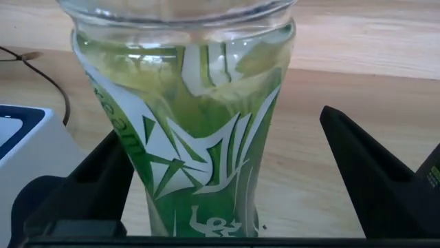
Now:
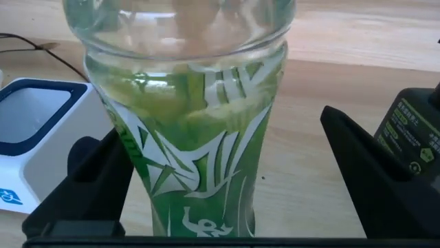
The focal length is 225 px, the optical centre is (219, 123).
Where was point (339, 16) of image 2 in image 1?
[347, 20]
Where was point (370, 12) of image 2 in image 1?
[382, 15]
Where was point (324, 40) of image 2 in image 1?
[331, 47]
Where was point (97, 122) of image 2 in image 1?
[59, 154]
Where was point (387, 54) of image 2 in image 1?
[401, 62]
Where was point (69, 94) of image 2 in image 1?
[21, 122]
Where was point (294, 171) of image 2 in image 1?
[300, 212]
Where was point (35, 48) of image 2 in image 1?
[16, 58]
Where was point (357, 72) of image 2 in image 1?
[368, 83]
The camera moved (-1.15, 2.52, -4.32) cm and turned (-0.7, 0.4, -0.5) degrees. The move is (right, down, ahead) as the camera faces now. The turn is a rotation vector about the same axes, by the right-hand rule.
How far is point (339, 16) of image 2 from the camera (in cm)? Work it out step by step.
Same point in image 1: (347, 20)
Lens distortion: small
With the camera's turn undone = (347, 20) rotated by (0.7, -0.4, 0.5) degrees = (347, 18)
Shift in x = 347 - 339 = 8 px, too small to triangulate
Depth ~ 39.6 cm
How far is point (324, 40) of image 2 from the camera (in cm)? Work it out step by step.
Same point in image 1: (331, 47)
Lens distortion: small
With the camera's turn undone = (331, 47) rotated by (0.7, -0.4, 0.5) degrees = (330, 45)
Shift in x = 330 - 324 = 6 px, too small to triangulate
Depth ~ 41.8 cm
